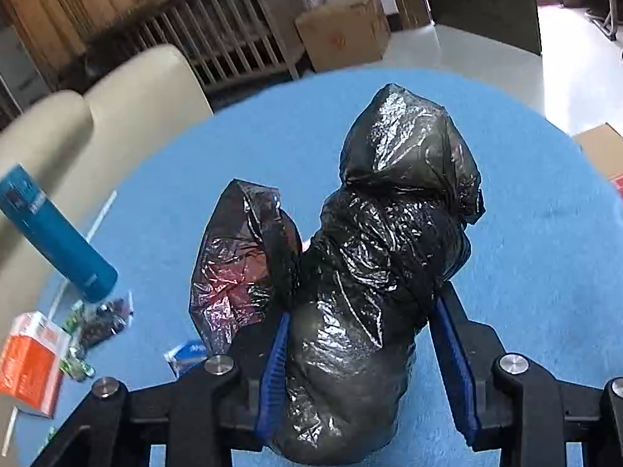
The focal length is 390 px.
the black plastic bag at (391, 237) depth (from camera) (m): 0.10
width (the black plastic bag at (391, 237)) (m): 0.04
